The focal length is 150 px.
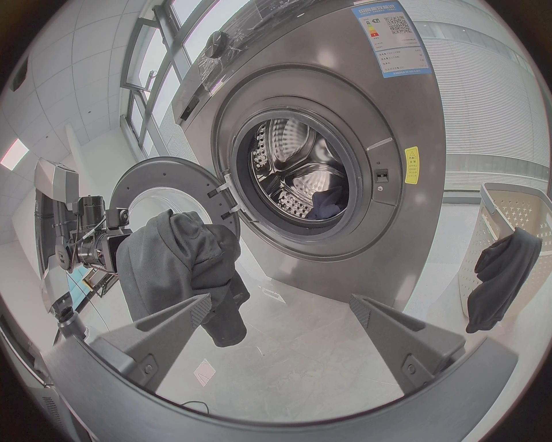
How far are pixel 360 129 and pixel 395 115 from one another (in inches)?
2.09

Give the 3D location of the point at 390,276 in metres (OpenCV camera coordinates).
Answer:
(0.271, 0.134, 0.290)

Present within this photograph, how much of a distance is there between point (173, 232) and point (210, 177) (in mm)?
278

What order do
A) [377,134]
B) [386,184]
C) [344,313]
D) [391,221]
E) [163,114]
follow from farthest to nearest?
[163,114], [344,313], [391,221], [386,184], [377,134]

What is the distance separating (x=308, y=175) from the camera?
595mm

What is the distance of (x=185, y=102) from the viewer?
28.9 centimetres

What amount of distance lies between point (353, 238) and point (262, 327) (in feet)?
1.611

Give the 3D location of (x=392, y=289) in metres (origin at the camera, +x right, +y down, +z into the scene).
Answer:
(0.301, 0.178, 0.308)

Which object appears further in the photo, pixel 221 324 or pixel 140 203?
pixel 140 203

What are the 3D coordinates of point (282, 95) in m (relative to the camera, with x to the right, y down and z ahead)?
(0.010, -0.208, 0.204)

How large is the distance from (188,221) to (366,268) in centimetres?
37.9

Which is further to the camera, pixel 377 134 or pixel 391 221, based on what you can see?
pixel 391 221

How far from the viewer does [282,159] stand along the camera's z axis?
0.616m

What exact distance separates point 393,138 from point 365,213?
139 millimetres

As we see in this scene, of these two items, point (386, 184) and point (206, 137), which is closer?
point (386, 184)

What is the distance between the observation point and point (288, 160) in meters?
0.599

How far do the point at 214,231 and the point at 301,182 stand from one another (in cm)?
50.4

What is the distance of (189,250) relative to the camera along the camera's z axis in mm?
155

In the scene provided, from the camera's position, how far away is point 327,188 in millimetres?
578

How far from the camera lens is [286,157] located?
602 mm

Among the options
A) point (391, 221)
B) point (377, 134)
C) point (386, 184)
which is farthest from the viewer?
point (391, 221)

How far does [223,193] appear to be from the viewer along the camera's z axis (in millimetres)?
417

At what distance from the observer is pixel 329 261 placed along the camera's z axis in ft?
1.243
